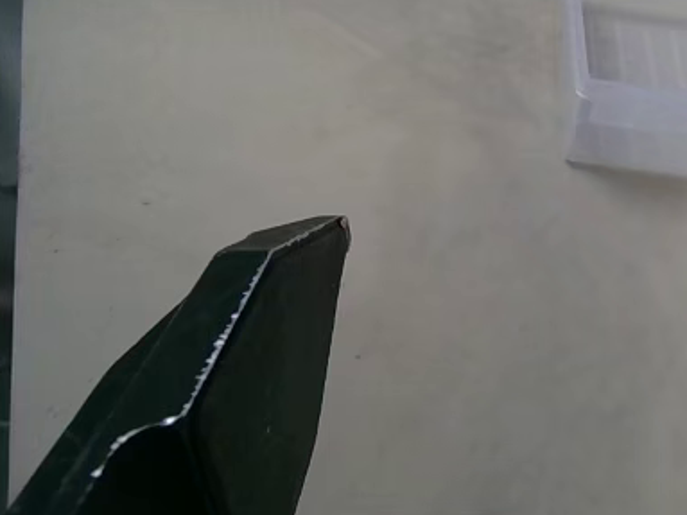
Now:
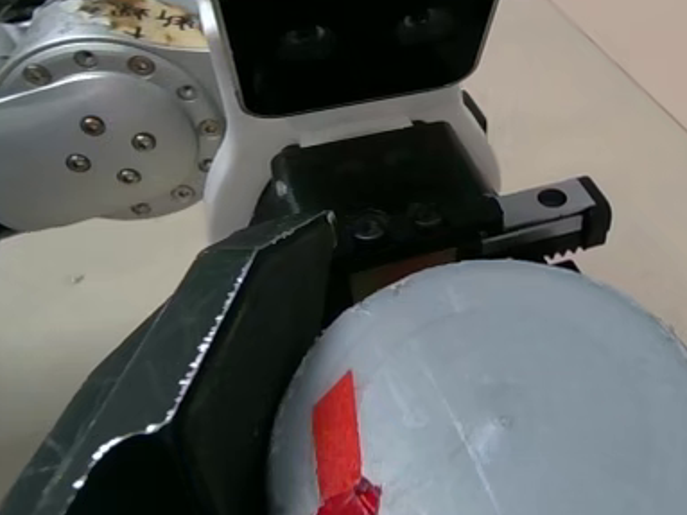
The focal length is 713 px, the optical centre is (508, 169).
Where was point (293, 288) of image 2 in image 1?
on the gripper
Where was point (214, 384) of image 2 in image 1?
on the gripper
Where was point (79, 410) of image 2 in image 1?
on the gripper
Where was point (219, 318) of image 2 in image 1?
on the gripper
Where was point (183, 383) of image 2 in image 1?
on the gripper
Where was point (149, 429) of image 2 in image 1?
on the gripper
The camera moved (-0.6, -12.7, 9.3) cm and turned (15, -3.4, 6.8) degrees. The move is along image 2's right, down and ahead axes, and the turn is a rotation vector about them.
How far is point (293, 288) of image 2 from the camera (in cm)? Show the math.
In image 1: it moves with the camera, so can't triangulate
Depth ≈ 7.9 cm
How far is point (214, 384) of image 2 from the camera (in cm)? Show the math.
In image 1: it moves with the camera, so can't triangulate
Depth ≈ 6.1 cm
